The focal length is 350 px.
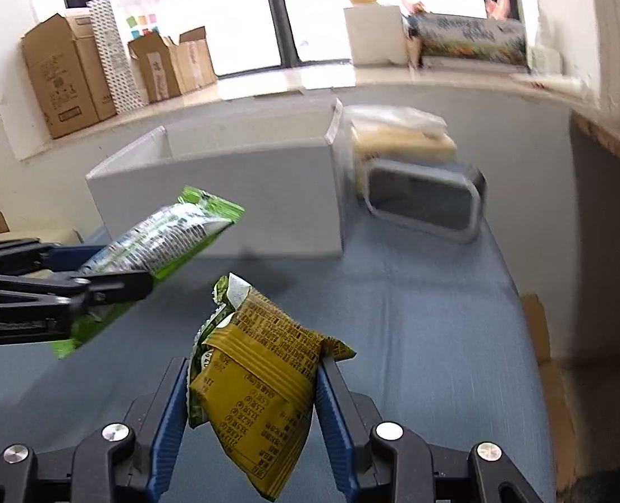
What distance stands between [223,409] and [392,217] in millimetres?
332

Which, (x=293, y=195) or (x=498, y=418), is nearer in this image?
(x=498, y=418)

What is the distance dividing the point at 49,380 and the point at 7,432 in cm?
6.8

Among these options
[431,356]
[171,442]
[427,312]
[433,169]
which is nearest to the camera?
[171,442]

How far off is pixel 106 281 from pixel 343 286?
20.2 cm

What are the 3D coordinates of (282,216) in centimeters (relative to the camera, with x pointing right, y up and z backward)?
(-2.7, 3.4, -33.4)

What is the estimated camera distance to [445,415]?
0.193 metres

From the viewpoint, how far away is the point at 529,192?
57.2 cm

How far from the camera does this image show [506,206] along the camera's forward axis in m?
0.600

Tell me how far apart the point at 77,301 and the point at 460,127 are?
605 millimetres

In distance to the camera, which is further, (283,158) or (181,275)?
(181,275)

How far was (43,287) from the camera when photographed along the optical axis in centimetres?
13.1

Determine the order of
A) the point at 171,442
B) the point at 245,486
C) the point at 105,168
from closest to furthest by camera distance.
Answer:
the point at 171,442
the point at 245,486
the point at 105,168

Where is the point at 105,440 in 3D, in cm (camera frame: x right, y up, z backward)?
(-4.5, -4.3, -6.0)

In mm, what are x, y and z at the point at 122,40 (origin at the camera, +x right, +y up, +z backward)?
(-497, 621, -742)

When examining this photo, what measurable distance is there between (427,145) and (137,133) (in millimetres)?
575

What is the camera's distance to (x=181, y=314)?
29.8cm

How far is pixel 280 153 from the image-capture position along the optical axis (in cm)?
29.7

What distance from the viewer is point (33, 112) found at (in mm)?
751

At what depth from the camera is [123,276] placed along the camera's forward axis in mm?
172

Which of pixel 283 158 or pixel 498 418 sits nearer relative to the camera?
pixel 498 418

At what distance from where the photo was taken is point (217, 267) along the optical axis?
1.165ft

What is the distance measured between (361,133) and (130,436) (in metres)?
0.418
